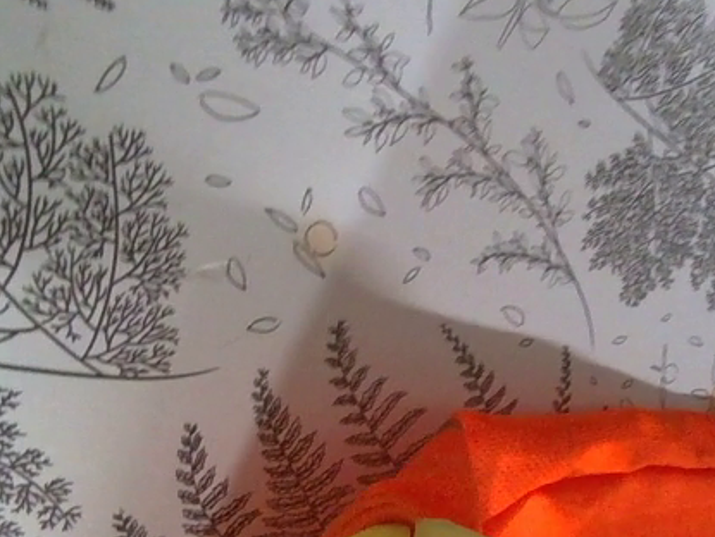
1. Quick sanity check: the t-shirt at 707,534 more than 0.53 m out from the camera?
no
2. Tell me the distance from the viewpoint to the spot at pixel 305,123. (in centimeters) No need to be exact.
14 cm
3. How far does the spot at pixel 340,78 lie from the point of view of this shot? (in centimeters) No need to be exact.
14 cm
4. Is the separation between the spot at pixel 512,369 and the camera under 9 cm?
no
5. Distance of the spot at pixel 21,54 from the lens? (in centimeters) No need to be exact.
11 cm
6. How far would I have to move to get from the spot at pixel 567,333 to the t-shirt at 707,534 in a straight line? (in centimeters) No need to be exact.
11 cm
